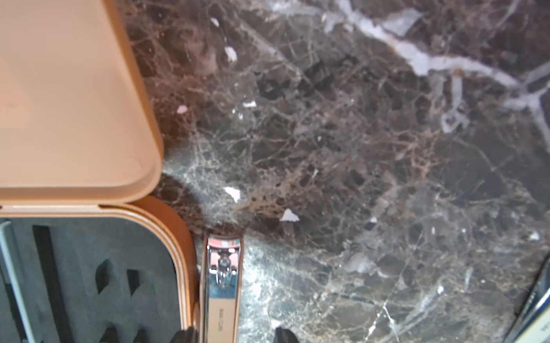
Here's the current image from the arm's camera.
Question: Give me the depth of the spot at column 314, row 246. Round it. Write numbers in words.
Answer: thirteen centimetres

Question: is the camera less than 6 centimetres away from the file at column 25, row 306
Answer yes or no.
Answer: no

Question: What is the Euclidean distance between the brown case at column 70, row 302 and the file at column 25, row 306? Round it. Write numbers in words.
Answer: two centimetres

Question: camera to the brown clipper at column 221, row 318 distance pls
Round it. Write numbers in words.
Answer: twelve centimetres

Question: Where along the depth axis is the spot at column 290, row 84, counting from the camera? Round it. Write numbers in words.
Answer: eleven centimetres

